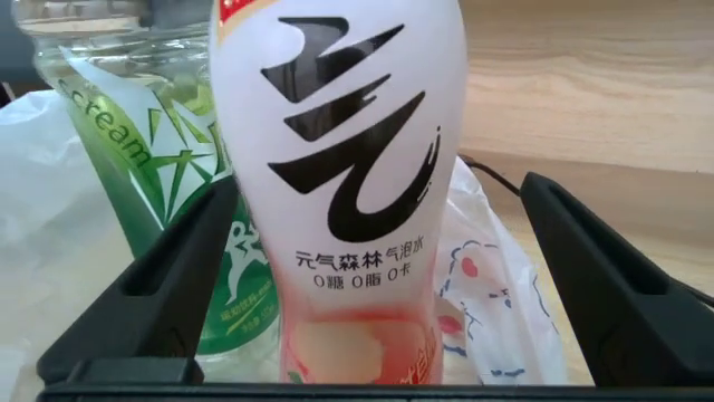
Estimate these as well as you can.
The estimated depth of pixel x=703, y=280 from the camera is 0.23 m.
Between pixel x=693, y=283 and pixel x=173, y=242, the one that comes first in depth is pixel x=173, y=242.
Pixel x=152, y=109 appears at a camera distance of 0.12 m.
